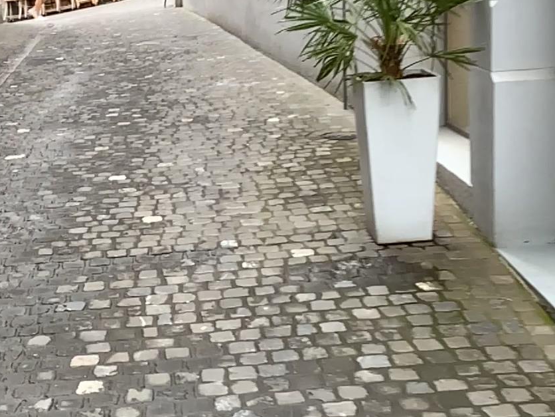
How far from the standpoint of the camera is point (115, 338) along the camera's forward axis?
3.69m

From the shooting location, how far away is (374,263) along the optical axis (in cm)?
436

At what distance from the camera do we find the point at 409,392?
3205 millimetres

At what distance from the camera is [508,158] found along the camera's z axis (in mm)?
4344

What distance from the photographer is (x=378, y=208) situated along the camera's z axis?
4529mm

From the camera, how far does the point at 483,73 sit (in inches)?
175

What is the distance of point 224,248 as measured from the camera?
182 inches

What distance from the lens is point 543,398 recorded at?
3.15 meters
